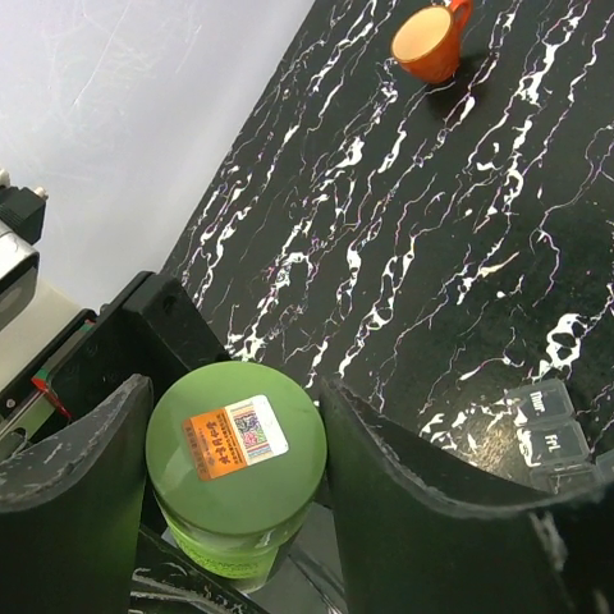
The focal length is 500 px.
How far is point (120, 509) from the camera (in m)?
0.11
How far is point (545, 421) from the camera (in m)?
0.34
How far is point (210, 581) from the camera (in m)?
0.17
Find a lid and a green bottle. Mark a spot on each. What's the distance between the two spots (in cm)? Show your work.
Lid: at (244, 502), depth ≈ 12.8 cm
Green bottle: at (236, 438), depth ≈ 13.6 cm
Difference in the image plane ≈ 1.5 cm
Depth difference = 13.6 - 12.8 = 0.8 cm
Total distance = √(difference in the image plane² + depth difference²) = √(1.5² + 0.8²) = 1.7 cm
